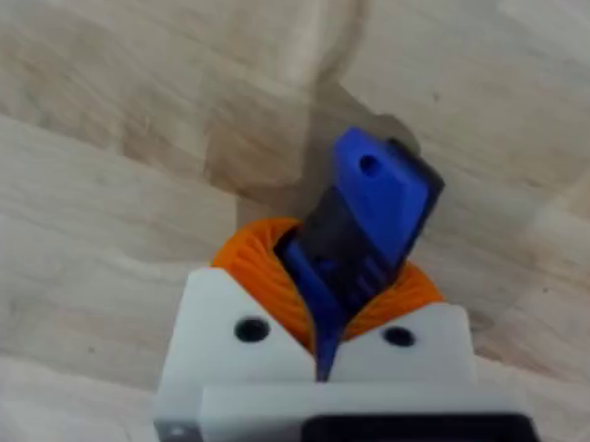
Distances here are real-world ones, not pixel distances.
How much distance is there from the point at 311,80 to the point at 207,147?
49 millimetres

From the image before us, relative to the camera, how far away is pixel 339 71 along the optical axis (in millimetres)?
170

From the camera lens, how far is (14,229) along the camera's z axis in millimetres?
203

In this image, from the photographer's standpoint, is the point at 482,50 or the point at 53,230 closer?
the point at 482,50

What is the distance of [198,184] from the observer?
0.192m

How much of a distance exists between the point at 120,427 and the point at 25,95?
19.3cm

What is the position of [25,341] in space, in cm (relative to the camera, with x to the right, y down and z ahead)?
(-13.6, 6.1, 23.6)

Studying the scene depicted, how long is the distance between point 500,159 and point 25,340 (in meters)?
0.242

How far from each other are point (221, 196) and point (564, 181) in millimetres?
146

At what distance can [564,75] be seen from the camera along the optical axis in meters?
0.169

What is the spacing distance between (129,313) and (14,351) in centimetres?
6.8

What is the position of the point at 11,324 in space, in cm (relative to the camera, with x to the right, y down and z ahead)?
(-14.0, 5.1, 23.0)

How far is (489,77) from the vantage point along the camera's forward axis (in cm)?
17.0

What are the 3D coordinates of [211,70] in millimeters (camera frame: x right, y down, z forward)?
(-31, -56, 170)

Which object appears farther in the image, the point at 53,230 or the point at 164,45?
the point at 53,230

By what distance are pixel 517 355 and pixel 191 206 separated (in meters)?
0.185

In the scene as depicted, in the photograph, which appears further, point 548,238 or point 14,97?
point 548,238

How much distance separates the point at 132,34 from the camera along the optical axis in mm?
164

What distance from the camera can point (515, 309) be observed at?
0.737ft

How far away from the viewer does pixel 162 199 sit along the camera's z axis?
7.72 inches

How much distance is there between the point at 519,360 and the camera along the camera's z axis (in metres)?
0.241
